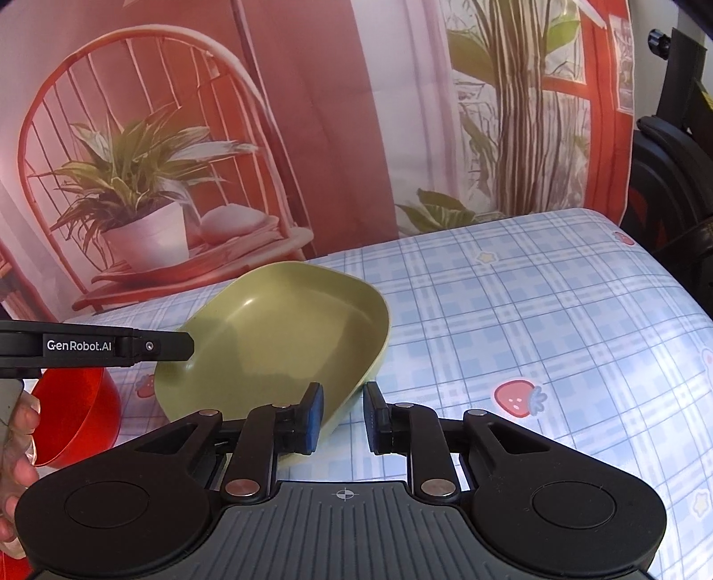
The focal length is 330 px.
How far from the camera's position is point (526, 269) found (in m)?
0.239

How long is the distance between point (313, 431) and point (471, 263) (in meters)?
0.218

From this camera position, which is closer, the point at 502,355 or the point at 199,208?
the point at 502,355

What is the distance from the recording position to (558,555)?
0.109ft

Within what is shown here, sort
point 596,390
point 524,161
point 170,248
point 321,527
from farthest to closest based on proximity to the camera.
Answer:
point 170,248, point 524,161, point 596,390, point 321,527

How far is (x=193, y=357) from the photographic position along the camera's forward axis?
0.204 m

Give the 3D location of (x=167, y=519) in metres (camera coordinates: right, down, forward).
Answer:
(-0.031, 0.037, 0.044)

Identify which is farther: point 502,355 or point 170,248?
point 170,248

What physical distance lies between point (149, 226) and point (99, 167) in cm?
11.6

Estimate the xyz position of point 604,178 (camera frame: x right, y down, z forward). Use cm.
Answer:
(38.8, -19.7, 34.9)

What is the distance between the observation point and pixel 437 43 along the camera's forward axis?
0.860ft

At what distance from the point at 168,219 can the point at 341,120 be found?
25.7cm

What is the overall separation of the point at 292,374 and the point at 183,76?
33.8 centimetres

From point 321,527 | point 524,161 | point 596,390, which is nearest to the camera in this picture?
point 321,527

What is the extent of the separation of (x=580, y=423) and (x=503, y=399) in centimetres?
5.1

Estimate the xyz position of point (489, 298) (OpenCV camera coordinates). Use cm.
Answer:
(10.8, -1.0, 22.9)

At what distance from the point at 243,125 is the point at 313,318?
0.259 meters

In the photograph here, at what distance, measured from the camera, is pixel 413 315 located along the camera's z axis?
0.235m

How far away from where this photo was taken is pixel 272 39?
0.833 feet

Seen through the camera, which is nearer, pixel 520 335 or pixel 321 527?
pixel 321 527

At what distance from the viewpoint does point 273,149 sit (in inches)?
13.89

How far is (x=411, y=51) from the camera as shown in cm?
27.1

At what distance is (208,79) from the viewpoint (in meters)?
0.277
